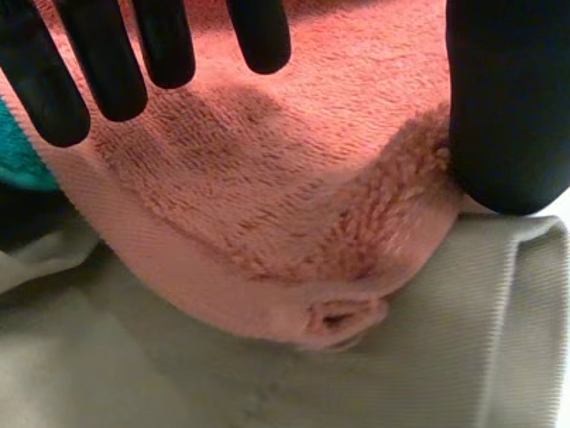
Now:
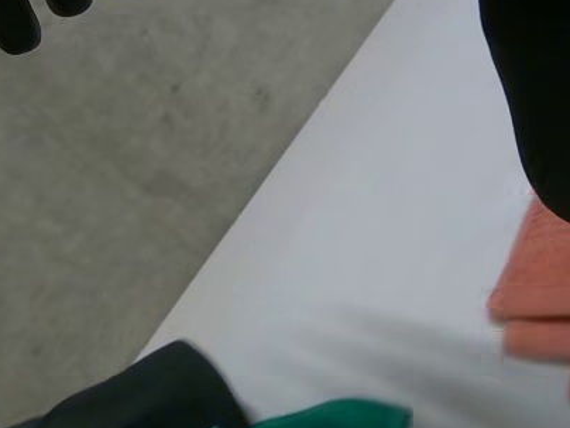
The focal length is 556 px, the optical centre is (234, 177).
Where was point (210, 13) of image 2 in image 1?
out of view
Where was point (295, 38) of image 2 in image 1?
out of view
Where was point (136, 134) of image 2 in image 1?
out of view
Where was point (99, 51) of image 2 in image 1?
out of view
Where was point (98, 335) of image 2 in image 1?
out of view
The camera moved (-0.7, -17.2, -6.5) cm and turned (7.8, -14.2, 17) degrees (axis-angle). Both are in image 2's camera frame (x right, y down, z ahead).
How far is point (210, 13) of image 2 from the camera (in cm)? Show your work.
In image 1: out of view, so can't triangulate
Estimated depth ~ 73.2 cm
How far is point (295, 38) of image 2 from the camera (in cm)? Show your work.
In image 1: out of view, so can't triangulate
Estimated depth ~ 78.0 cm
